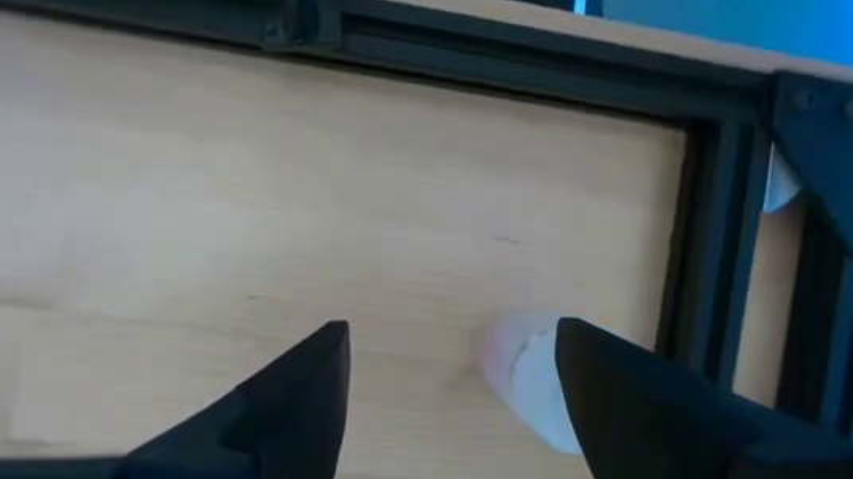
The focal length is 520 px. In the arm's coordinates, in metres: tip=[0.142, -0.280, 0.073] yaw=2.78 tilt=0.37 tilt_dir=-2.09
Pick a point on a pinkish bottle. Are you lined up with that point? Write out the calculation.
Pinkish bottle: pixel (530, 369)
Spot straight below the gripper: (417, 312)
Error right in the picture ≈ 0.028 m
Error up in the picture ≈ -0.012 m
Picture right, in the arm's axes = (cos(yaw), sin(yaw)) = (cos(2.78), sin(2.78)) = (-0.935, 0.354)
Picture up, in the arm's axes = (-sin(yaw), cos(yaw)) = (-0.354, -0.935)
Move = error right × picture right + error up × picture up = 0.028 × (-0.935, 0.354) + (-0.012) × (-0.354, -0.935) = (-0.022, 0.021) m
Target = tip + move = (0.142, -0.280) + (-0.022, 0.021) = (0.120, -0.259) m
Distance to move = √((-0.022)² + 0.021²) = 0.030 m
Lined up (within 0.02 m)? 0.030 ≥ 0.02, so no
